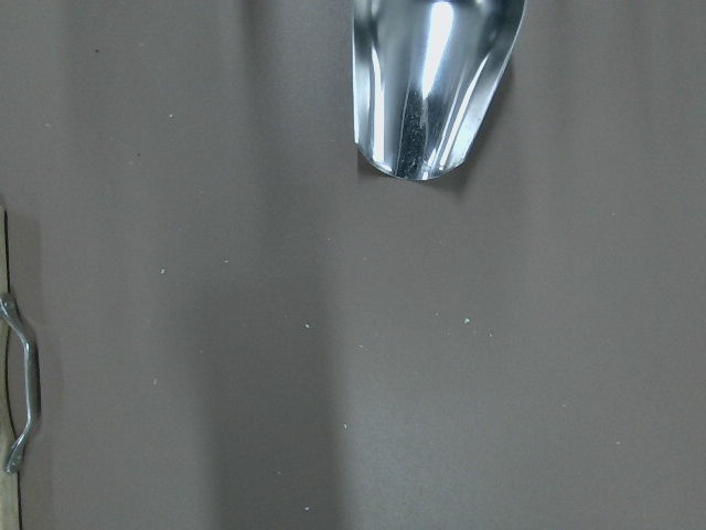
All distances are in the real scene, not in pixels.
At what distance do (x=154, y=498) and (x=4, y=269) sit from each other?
0.604 feet

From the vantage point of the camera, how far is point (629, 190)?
0.319 metres

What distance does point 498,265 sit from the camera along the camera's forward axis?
0.325 meters

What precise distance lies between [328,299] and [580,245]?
16.4cm

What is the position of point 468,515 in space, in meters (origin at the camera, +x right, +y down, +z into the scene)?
(0.073, 0.162, 0.327)

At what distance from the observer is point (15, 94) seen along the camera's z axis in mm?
347

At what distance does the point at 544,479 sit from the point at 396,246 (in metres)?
0.175

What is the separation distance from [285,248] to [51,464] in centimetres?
21.8

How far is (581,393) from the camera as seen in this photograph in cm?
32.2

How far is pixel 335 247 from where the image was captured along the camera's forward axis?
0.333m

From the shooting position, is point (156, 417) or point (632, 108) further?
point (156, 417)

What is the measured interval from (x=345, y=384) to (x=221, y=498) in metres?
0.113

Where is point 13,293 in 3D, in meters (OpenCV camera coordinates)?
(-0.233, 0.020, 0.347)

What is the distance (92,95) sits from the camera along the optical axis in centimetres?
34.3

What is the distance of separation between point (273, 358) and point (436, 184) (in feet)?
0.509

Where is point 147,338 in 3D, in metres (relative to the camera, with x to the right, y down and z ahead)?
(-0.139, 0.050, 0.341)

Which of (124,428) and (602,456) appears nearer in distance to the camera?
(602,456)

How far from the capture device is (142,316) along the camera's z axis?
34.1cm

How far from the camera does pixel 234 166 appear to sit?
1.106 feet

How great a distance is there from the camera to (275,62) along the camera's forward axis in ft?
1.099
